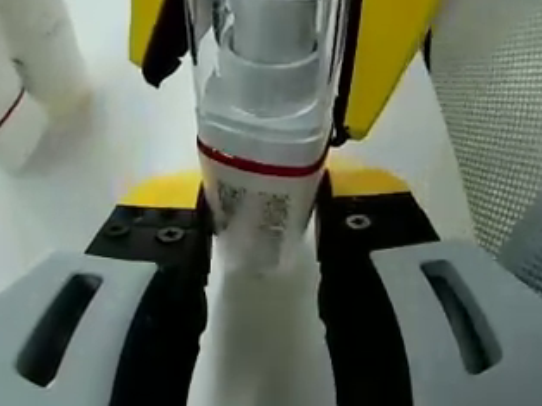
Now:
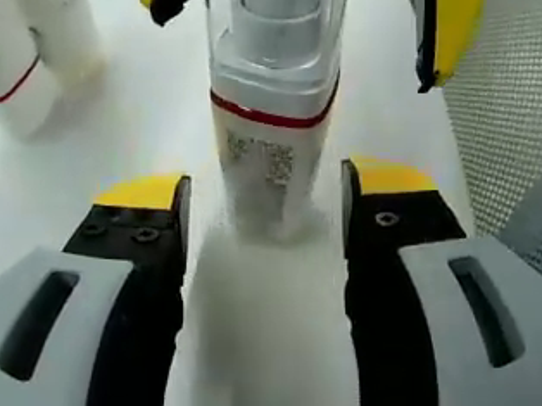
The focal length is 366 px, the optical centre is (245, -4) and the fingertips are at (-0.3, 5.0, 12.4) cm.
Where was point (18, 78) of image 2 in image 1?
[3, 112]
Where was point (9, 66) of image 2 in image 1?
out of view
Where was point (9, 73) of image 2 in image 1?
out of view
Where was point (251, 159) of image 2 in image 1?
[243, 207]
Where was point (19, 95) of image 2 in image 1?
[5, 131]
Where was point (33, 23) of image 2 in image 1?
[16, 54]
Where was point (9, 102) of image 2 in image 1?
out of view
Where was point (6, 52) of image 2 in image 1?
out of view
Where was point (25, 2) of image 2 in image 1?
[7, 32]
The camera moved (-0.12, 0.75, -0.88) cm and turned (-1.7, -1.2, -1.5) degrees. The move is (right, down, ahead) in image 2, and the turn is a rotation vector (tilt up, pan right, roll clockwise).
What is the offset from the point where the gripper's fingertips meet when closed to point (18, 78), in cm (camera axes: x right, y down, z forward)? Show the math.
In image 1: (3, 112)
Lens distortion: too large to triangulate
Depth by eye ≈ 15.1 cm
Right of the camera ≈ -11.1 cm
Down from the camera ≈ 4.0 cm
From the fingertips = (right, down, depth) - fingertips = (-11.1, 4.0, 15.1) - (-0.3, 5.0, 12.4) = (-10.8, -1.0, 2.7) cm
Between the fingers? no
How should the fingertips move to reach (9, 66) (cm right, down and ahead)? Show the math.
In image 1: out of view, so can't triangulate
Depth by eye ≈ 14.5 cm
Right of the camera ≈ -11.2 cm
Down from the camera ≈ 3.3 cm
From the fingertips = (right, down, depth) - fingertips = (-11.2, 3.3, 14.5) - (-0.3, 5.0, 12.4) = (-10.9, -1.7, 2.1) cm
Between the fingers? no
